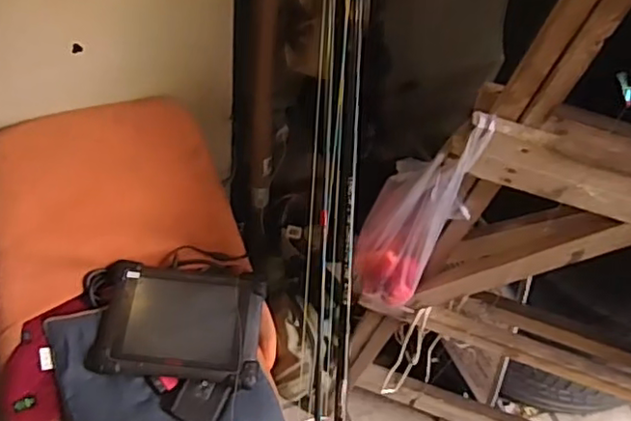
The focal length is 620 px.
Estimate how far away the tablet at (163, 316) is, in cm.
115.1
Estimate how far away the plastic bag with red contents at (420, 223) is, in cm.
91.2
